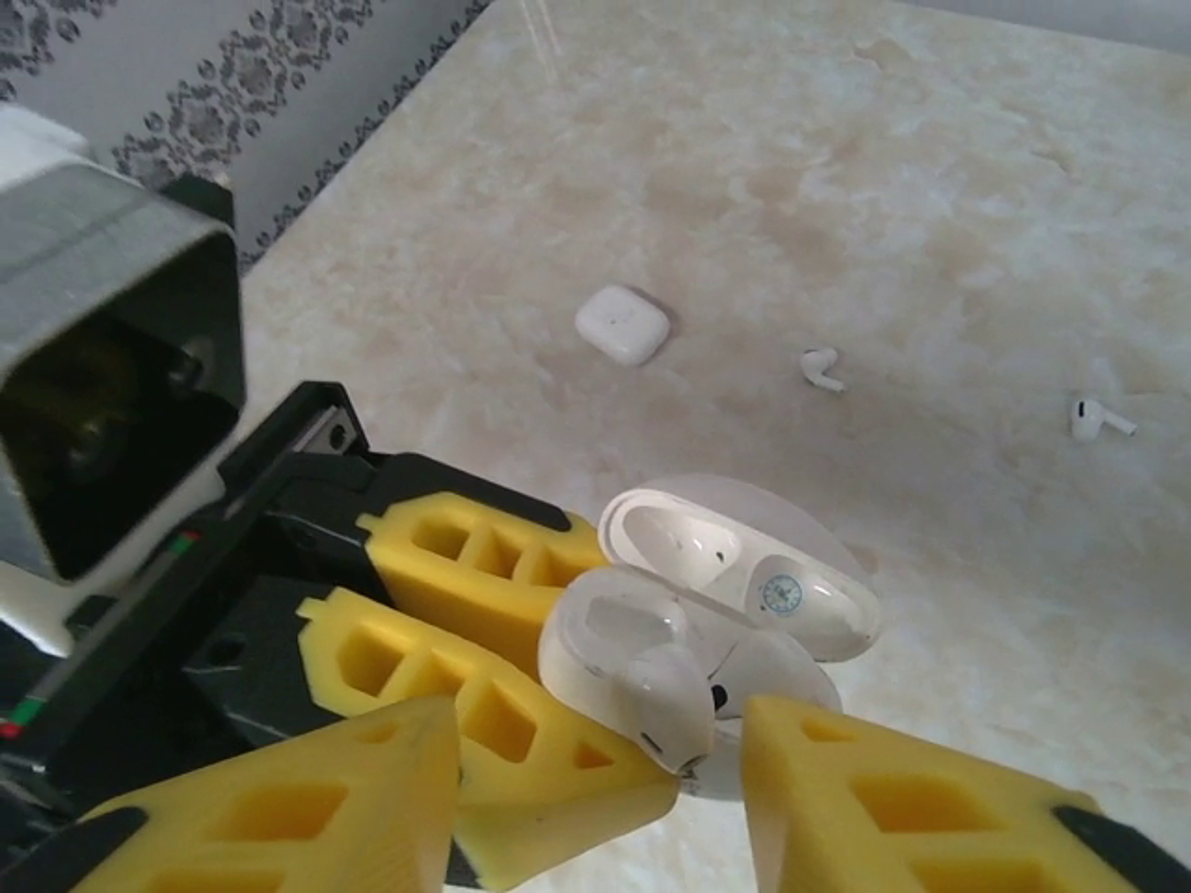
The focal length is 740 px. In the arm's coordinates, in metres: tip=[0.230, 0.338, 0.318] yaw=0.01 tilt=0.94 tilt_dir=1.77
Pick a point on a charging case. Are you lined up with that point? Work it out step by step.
Charging case: pixel (717, 538)
Going straight down, the gripper lands at: (626, 742)
Offset right in the picture ≈ 0.015 m
Offset up in the picture ≈ 0.032 m
Picture right, in the arm's axes = (cos(yaw), sin(yaw)) = (cos(0.01), sin(0.01)) = (1.000, 0.010)
Picture up, in the arm's axes = (-sin(yaw), cos(yaw)) = (-0.010, 1.000)
Move = offset right * picture right + offset up * picture up = 0.015 * (1.000, 0.010) + 0.032 * (-0.010, 1.000) = (0.015, 0.032) m
New position = tip + move = (0.230, 0.338) + (0.015, 0.032) = (0.245, 0.370) m
Length of the move = sqrt(0.015^2 + 0.032^2) = 0.035 m
Lined up (within 0.02 m)? 0.035 >= 0.02, so no
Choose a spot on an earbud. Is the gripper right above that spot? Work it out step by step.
Earbud: pixel (1089, 417)
Going straight down, the gripper lands at: (626, 742)
Offset right in the picture ≈ 0.201 m
Offset up in the picture ≈ 0.184 m
Picture right, in the arm's axes = (cos(yaw), sin(yaw)) = (cos(0.01), sin(0.01)) = (1.000, 0.010)
Picture up, in the arm's axes = (-sin(yaw), cos(yaw)) = (-0.010, 1.000)
Move = offset right * picture right + offset up * picture up = 0.201 * (1.000, 0.010) + 0.184 * (-0.010, 1.000) = (0.199, 0.186) m
New position = tip + move = (0.230, 0.338) + (0.199, 0.186) = (0.429, 0.524) m
Length of the move = sqrt(0.199^2 + 0.186^2) = 0.272 m
Lined up (within 0.02 m)? 0.272 >= 0.02, so no
